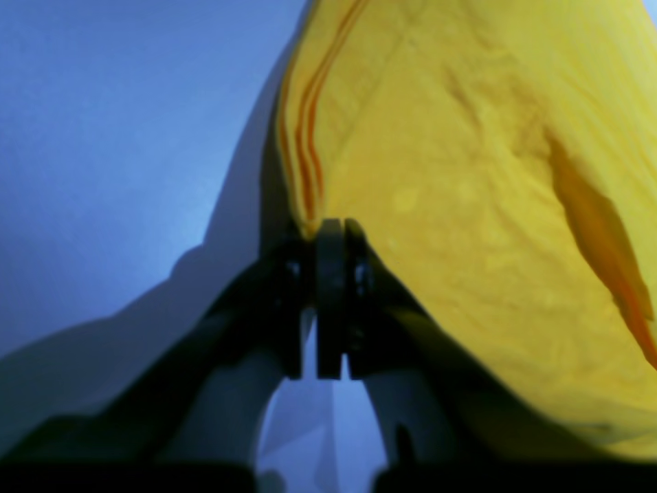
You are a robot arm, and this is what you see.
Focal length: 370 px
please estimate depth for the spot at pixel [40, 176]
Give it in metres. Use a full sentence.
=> The camera sees the spot at pixel [40, 176] at a depth of 0.090m.
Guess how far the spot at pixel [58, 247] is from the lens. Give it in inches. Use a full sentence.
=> The spot at pixel [58, 247] appears at a camera distance of 3.6in.
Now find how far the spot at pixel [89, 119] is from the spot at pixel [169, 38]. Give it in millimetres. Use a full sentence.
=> In the real scene, the spot at pixel [169, 38] and the spot at pixel [89, 119] are separated by 34mm, point to point.
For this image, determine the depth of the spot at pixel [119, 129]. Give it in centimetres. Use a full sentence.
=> The spot at pixel [119, 129] lies at roughly 10.0cm from the camera.
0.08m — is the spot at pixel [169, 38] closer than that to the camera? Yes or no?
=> No.
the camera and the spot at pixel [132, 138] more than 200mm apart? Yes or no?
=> No.
